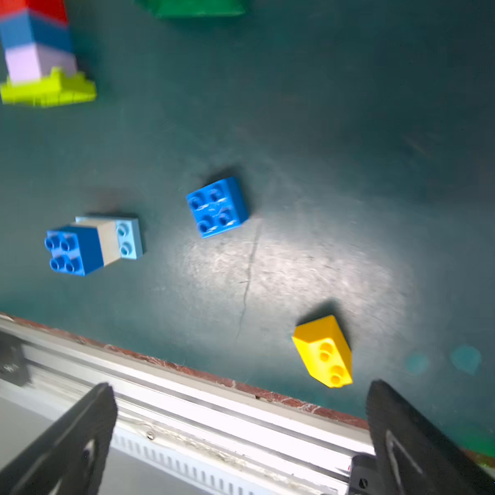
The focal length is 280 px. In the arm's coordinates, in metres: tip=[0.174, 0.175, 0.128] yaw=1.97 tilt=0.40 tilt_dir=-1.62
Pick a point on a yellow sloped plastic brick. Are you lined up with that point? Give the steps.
Yellow sloped plastic brick: pixel (320, 342)
Going straight down, the gripper lands at: (295, 270)
Offset right in the image ≈ 0.022 m
Offset up in the image ≈ -0.035 m
Image right, in the arm's axes = (cos(yaw), sin(yaw)) = (cos(1.97), sin(1.97)) = (-0.389, 0.921)
Image up, in the arm's axes = (-sin(yaw), cos(yaw)) = (-0.921, -0.389)
Move = offset right * image right + offset up * image up = 0.022 * (-0.389, 0.921) + (-0.035) * (-0.921, -0.389) = (0.024, 0.034) m
New position = tip + move = (0.174, 0.175) + (0.024, 0.034) = (0.198, 0.209) m
Distance to move = sqrt(0.024^2 + 0.034^2) = 0.042 m
Lined up (within 0.02 m)? 0.042 >= 0.02, so no
